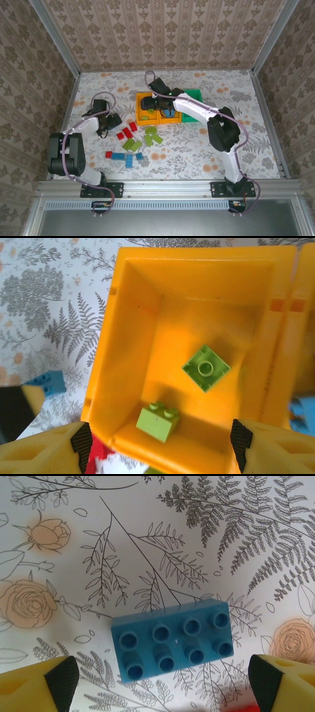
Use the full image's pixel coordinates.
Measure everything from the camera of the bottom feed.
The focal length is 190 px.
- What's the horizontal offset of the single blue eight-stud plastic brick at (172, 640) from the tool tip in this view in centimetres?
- Right 0.5 cm
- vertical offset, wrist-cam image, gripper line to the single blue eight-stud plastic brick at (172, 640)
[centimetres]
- Up 0.7 cm
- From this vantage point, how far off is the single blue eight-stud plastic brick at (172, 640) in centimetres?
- About 9.8 cm
